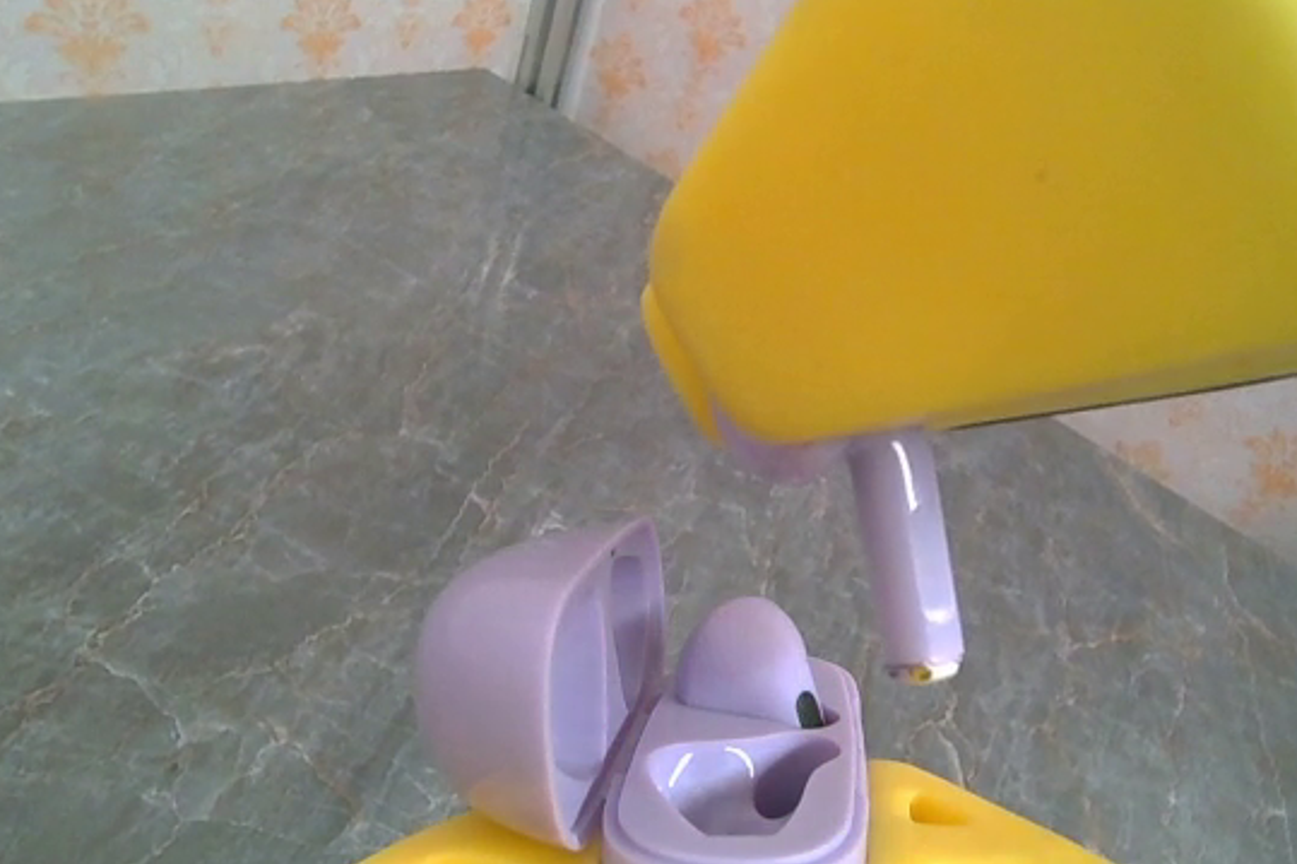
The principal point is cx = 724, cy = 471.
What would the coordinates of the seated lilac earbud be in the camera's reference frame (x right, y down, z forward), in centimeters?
(0.2, 1.7, 8.6)
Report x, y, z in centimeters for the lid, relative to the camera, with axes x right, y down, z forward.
(-1.3, 1.2, 6.6)
